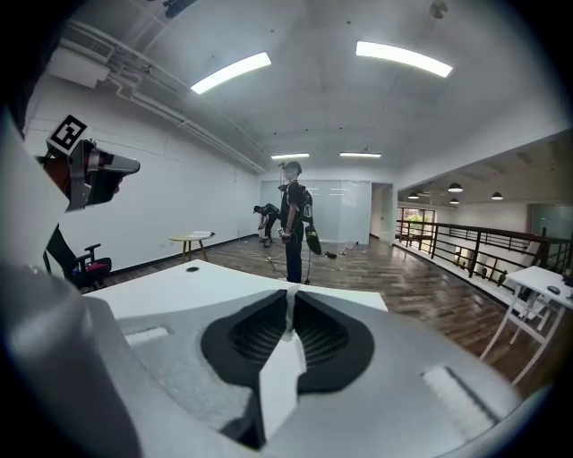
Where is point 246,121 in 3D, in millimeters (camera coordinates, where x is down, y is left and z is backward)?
(-2825, 1168, -2898)

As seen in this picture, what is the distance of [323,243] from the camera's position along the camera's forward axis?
4.227 m

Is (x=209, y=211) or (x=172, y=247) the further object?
(x=209, y=211)

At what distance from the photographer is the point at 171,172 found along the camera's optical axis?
196.7cm

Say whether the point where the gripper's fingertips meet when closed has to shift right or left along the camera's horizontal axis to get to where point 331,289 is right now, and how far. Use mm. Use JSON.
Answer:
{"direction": "right", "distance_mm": 146}

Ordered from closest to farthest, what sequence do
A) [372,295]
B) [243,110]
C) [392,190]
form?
[372,295], [243,110], [392,190]

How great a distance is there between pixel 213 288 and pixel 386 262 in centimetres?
311.4

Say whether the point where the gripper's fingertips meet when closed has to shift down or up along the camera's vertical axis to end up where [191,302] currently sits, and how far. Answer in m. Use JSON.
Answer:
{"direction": "down", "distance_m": 0.153}

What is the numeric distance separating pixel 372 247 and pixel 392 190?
203.2 cm

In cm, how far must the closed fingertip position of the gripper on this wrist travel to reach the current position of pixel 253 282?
41.5

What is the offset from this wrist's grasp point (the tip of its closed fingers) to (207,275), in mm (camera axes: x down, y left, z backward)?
(130, 333, -378)

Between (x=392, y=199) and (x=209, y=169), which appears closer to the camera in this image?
(x=209, y=169)

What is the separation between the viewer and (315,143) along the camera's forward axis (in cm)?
386.9

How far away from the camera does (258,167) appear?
13.580 ft

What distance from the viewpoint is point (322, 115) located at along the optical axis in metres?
2.701

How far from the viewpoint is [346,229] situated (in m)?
4.294

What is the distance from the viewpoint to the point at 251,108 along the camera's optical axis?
2.456m

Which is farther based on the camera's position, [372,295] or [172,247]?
[172,247]

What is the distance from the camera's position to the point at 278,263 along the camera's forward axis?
2.519 meters

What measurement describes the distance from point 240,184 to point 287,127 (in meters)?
2.201

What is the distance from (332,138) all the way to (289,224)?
338.5cm

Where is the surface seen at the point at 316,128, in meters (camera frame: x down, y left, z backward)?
(-2.802, -0.684, -3.224)

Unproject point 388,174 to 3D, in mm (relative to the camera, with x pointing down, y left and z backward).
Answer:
(-1813, -3177, -3772)

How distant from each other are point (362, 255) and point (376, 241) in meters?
1.974

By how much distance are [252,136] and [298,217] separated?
147.34 inches

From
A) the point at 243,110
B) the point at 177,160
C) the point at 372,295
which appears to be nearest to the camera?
the point at 372,295

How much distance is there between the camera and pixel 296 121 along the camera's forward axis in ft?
9.764
